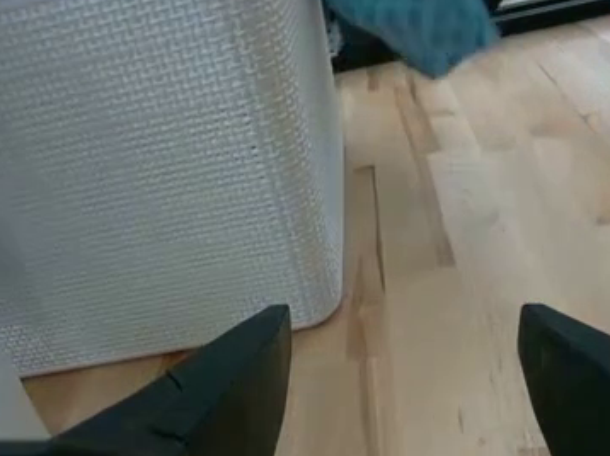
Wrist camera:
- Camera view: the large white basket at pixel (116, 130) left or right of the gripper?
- left
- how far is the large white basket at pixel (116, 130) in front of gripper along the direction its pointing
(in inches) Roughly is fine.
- around 6 in
